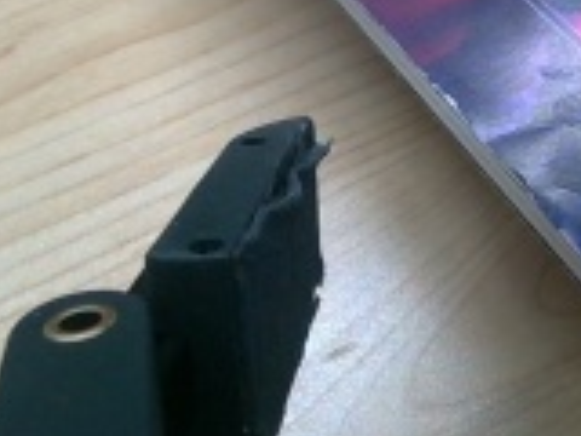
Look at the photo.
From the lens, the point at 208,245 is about 7cm away.
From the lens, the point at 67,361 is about 7cm away.
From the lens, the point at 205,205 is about 8cm away.
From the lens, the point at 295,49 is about 19cm away.
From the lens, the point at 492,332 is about 14cm away.
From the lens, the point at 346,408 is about 14cm away.
